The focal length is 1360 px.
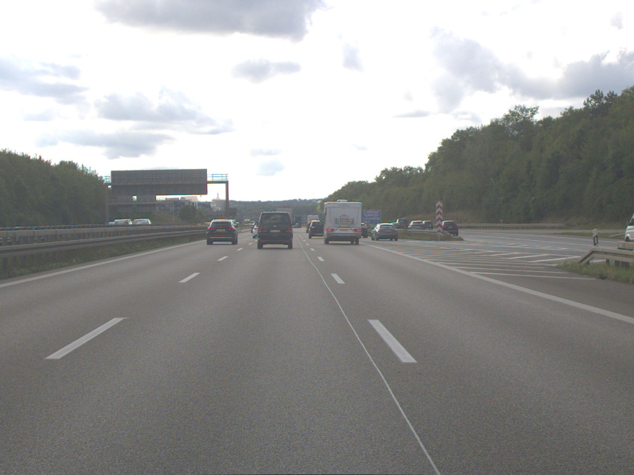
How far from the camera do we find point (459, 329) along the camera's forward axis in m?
19.2

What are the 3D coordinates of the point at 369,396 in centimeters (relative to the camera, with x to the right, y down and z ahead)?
(45, 137, 1182)

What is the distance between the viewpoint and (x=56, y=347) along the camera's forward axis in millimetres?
15859

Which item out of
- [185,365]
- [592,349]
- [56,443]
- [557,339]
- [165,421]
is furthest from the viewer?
[557,339]

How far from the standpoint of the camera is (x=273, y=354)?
50.3 feet

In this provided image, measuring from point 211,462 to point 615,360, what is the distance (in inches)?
296

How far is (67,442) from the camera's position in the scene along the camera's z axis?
30.2 ft

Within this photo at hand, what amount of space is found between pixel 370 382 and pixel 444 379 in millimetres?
869

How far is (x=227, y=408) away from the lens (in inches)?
430

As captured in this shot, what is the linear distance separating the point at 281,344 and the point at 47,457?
8104 mm

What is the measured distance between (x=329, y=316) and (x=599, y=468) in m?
12.8

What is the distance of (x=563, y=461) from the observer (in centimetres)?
872

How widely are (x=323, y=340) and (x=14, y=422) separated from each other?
291 inches

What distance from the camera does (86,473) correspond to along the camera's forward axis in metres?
8.19

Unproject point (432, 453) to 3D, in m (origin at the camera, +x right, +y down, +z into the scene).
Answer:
(0.77, 1.43, 9.04)

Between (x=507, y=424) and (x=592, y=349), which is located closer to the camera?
(x=507, y=424)

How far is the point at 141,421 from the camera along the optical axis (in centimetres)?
1013

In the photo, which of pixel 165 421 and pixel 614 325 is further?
pixel 614 325

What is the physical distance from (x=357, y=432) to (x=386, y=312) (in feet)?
41.1

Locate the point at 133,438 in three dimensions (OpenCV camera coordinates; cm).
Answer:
(-127, 138, 938)

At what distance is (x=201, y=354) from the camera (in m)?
15.0

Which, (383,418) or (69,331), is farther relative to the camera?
(69,331)

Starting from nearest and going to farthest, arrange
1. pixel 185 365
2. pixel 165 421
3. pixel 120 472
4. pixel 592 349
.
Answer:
1. pixel 120 472
2. pixel 165 421
3. pixel 185 365
4. pixel 592 349
